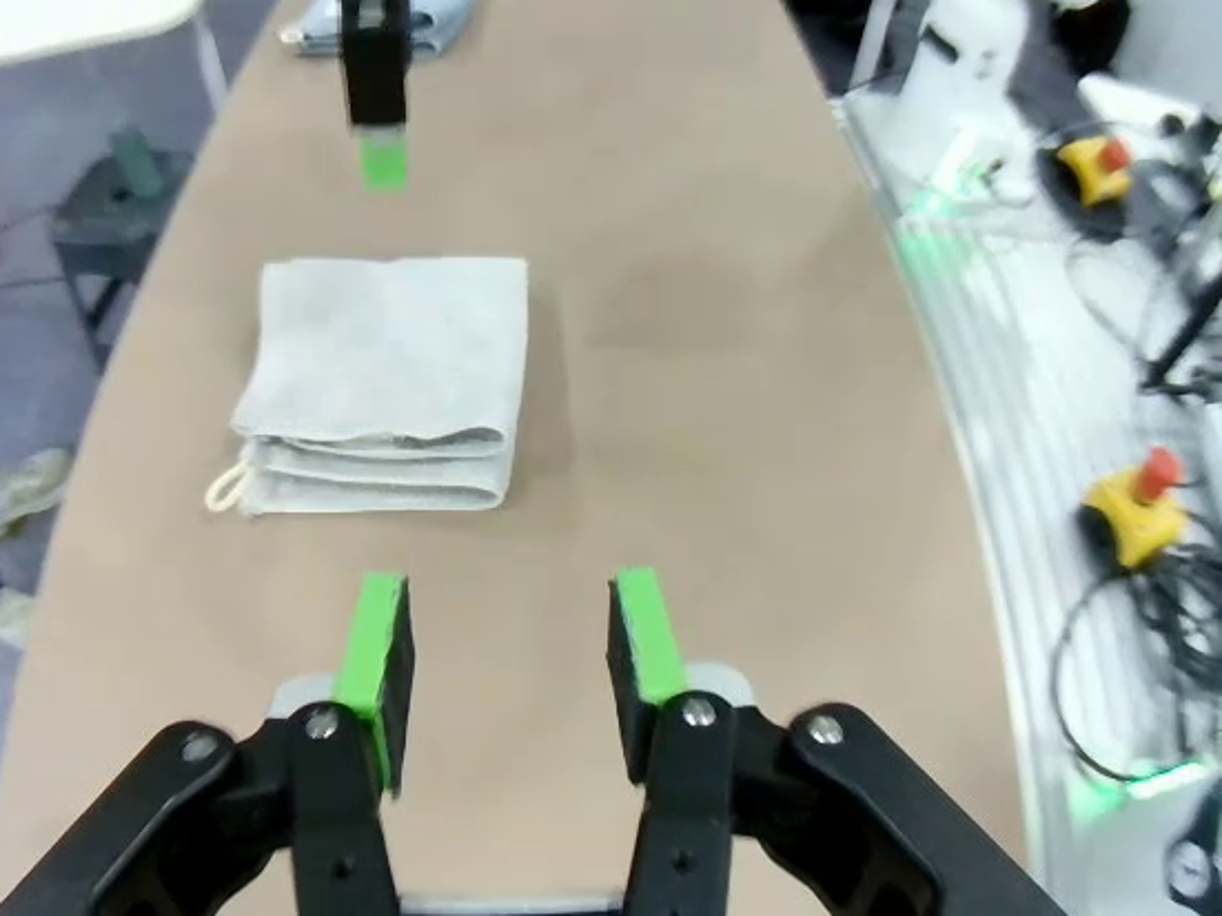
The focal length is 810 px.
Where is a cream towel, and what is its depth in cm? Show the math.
Pixel: (391, 378)
Opposite edges: (247, 385), (522, 385)
Size in pixels = 522 - 247 = 275 px
True size ≈ 18.1 cm
Distance from the camera = focal length · true size / size in pixels = 810 · 18.1 / 275 = 53.3 cm
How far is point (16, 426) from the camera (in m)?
1.570
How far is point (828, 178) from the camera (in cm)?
64.6
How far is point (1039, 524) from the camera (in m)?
0.607
